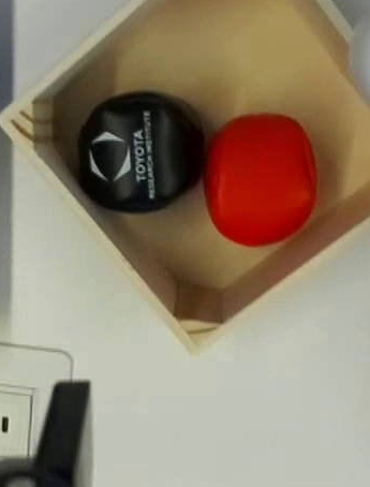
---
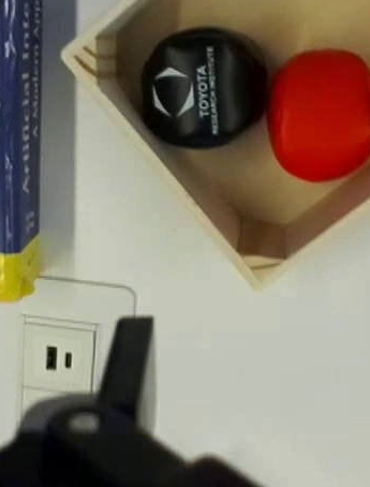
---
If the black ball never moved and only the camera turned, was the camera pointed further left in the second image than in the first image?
yes
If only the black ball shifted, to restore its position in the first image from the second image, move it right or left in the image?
left
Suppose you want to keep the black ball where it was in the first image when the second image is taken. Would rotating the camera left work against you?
yes
